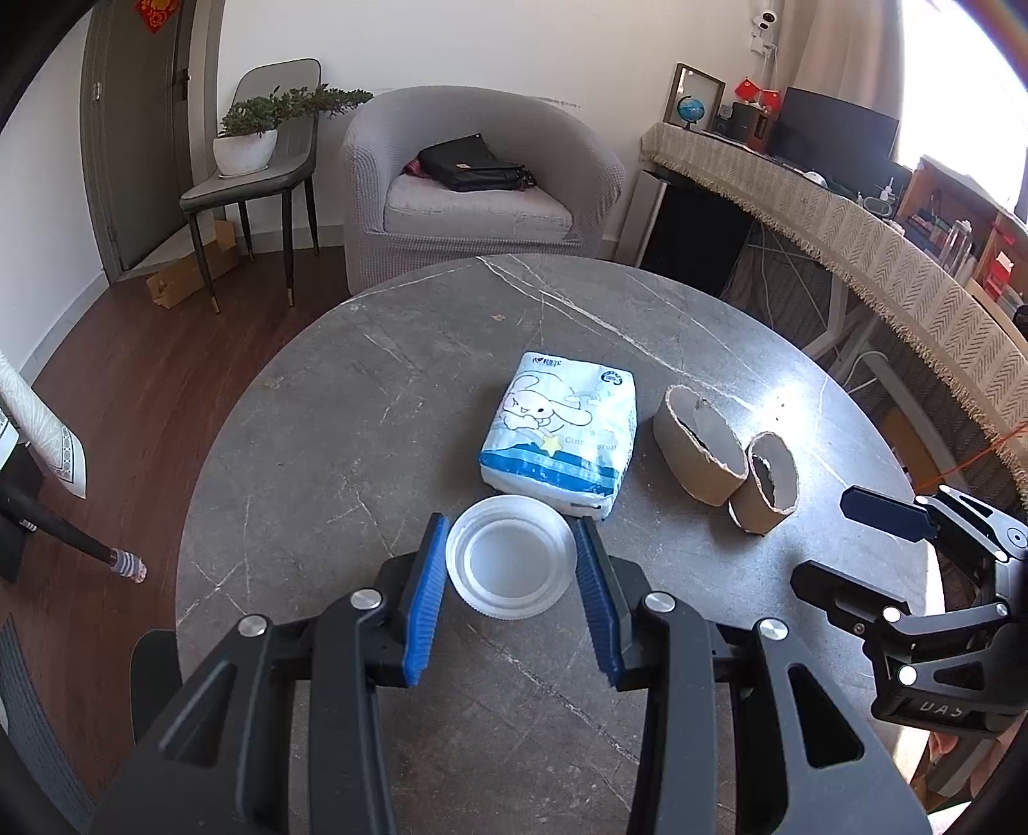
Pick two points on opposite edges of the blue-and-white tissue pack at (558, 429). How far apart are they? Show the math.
Physical size ≈ 5.8 cm
Edge pixels: (497, 409), (632, 454)
Size in pixels = √((632 − 497)² + (454 − 409)²) = 142 px
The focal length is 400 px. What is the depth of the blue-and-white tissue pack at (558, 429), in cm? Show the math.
Distance from the camera = focal length × physical size ÷ size in pixels = 400 × 5.8 ÷ 142 = 16.3 cm
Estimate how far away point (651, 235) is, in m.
1.302
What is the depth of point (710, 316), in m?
0.304
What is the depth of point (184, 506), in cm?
60.0
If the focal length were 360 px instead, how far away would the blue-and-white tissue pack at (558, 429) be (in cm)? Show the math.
Distance from the camera = focal length × physical size ÷ size in pixels = 360 × 5.8 ÷ 142 = 14.7 cm
